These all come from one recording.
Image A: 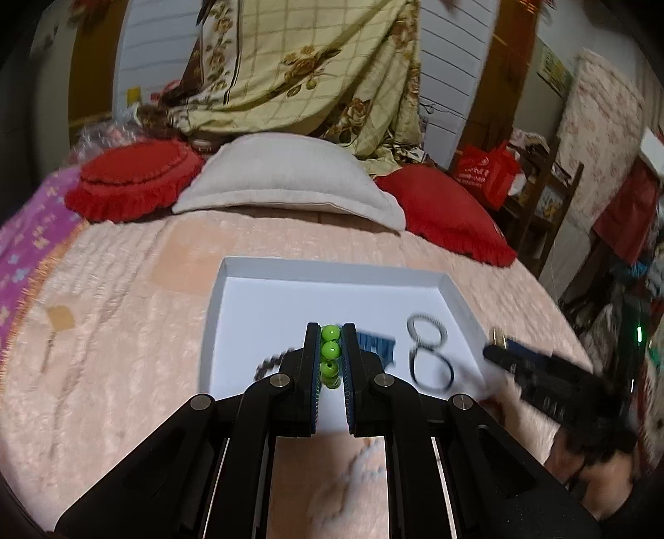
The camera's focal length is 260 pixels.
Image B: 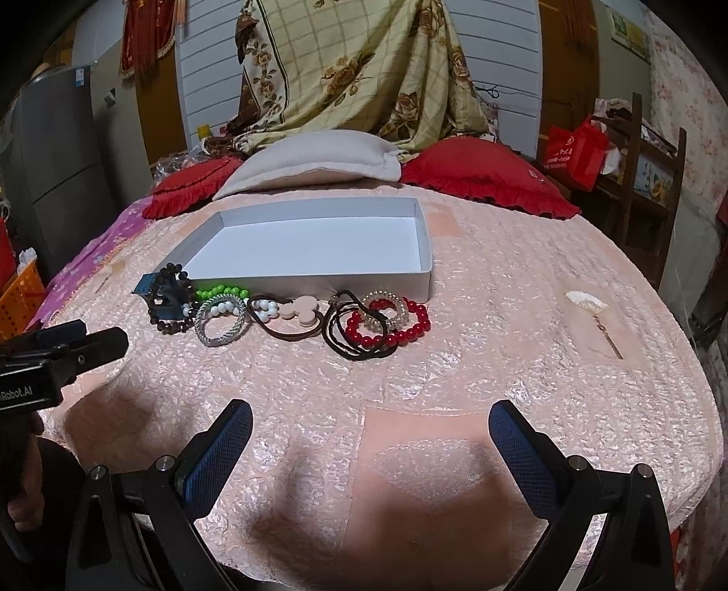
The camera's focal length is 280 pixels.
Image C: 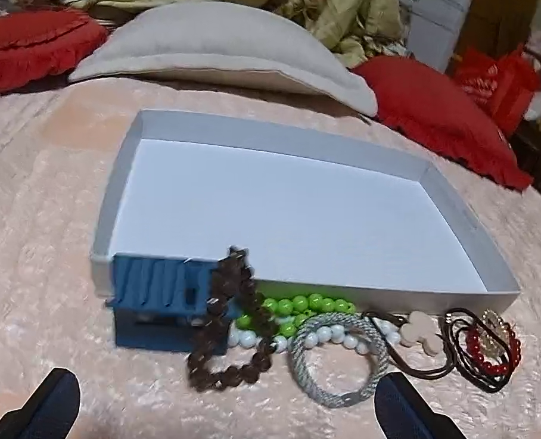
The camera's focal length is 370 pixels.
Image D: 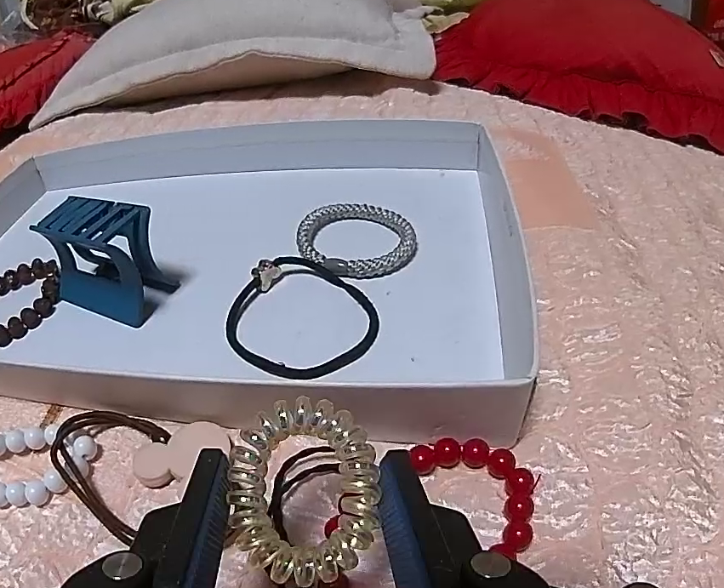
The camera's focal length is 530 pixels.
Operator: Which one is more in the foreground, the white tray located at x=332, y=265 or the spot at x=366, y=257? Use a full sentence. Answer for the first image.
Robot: The white tray located at x=332, y=265 and the spot at x=366, y=257 differ in depth, and the closer of them is the white tray located at x=332, y=265.
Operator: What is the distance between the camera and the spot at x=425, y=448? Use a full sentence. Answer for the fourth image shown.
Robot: In camera coordinates, the spot at x=425, y=448 has a depth of 16.7cm.
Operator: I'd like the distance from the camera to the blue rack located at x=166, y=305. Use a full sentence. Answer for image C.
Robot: The blue rack located at x=166, y=305 sits 15.3cm from the camera.
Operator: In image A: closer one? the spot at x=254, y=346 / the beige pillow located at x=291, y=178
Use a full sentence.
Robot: Between the spot at x=254, y=346 and the beige pillow located at x=291, y=178, the lens is nearest to the spot at x=254, y=346.
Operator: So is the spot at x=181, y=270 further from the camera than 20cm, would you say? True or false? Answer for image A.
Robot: True.
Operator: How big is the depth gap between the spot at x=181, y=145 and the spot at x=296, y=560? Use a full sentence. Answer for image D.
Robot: Depth-wise, the spot at x=181, y=145 exceeds the spot at x=296, y=560 by 22.4cm.
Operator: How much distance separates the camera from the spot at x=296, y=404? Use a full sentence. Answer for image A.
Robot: The camera is separated from the spot at x=296, y=404 by 6.9cm.
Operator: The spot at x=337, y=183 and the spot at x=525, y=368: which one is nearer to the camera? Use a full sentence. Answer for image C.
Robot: Comparing the spot at x=337, y=183 and the spot at x=525, y=368, the smaller distance from the camera belongs to the spot at x=525, y=368.
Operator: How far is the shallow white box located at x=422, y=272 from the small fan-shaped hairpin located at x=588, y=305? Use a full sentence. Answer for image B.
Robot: Measured point to point, the shallow white box located at x=422, y=272 and the small fan-shaped hairpin located at x=588, y=305 are 20.5cm apart.
